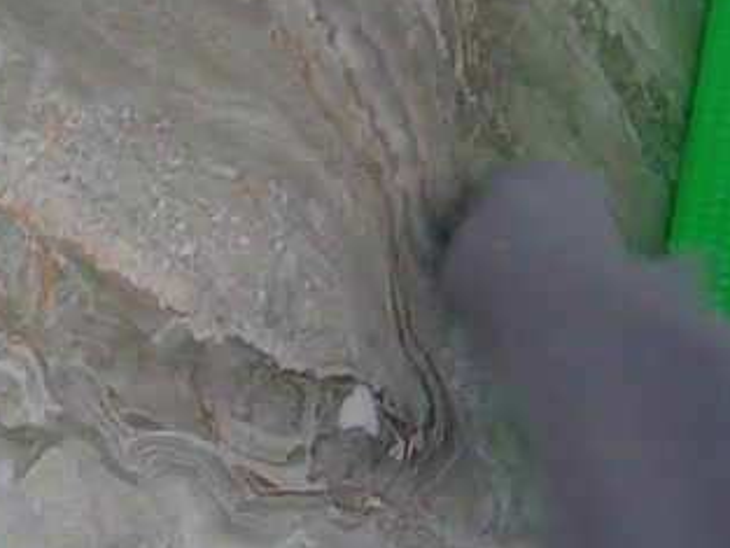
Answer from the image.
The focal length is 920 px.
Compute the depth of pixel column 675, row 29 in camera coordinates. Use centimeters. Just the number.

51.9

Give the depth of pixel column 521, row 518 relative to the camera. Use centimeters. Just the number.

41.5

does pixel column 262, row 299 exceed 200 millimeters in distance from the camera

yep

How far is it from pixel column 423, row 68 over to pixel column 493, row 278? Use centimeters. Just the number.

9.0

